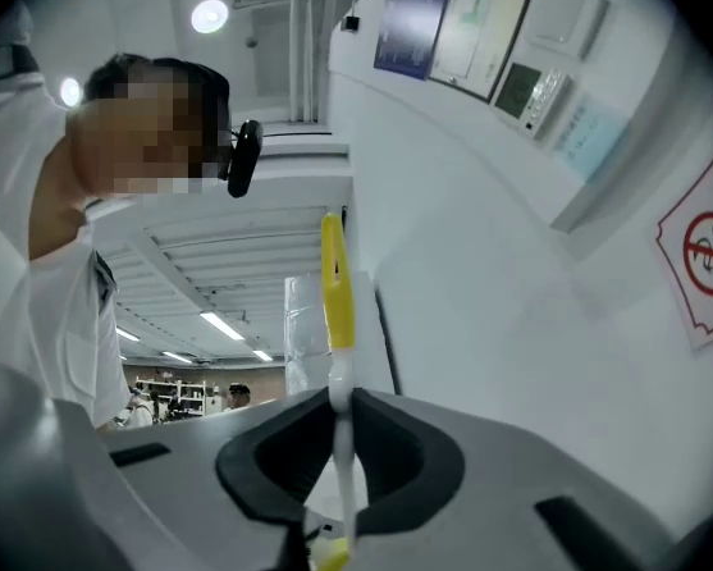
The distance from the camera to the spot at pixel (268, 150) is 110.3 cm.
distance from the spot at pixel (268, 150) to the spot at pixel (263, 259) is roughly 118.4 cm
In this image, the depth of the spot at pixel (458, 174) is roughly 33.8 cm.
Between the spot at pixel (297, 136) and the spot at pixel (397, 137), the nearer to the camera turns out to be the spot at pixel (397, 137).
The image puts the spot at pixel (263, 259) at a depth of 199.8 cm.
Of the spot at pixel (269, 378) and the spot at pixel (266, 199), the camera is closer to the spot at pixel (266, 199).
